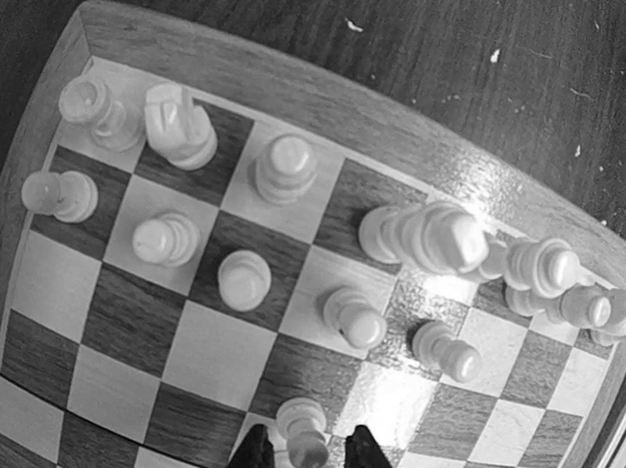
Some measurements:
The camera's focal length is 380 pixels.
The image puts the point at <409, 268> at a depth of 0.12 meters.
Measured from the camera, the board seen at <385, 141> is 0.12 meters away.
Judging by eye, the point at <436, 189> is 0.12 meters from the camera.
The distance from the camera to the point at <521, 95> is 0.16 meters.
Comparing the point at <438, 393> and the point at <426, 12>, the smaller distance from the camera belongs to the point at <438, 393>.
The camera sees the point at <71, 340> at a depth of 0.11 meters.
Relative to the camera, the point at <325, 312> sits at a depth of 0.12 meters.
